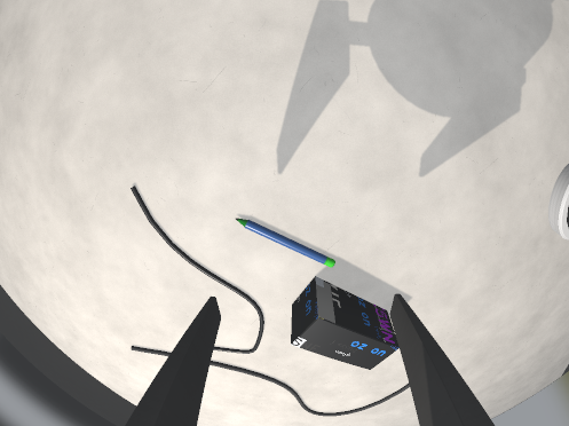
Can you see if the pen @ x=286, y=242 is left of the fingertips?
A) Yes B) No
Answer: A
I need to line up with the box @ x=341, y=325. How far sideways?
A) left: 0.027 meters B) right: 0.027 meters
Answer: B
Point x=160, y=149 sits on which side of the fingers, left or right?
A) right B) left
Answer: B
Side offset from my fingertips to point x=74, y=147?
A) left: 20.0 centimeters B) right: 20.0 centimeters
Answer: A
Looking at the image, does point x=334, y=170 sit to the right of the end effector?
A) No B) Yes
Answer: B
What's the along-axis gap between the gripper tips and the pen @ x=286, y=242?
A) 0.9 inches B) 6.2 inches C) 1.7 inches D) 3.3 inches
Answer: D
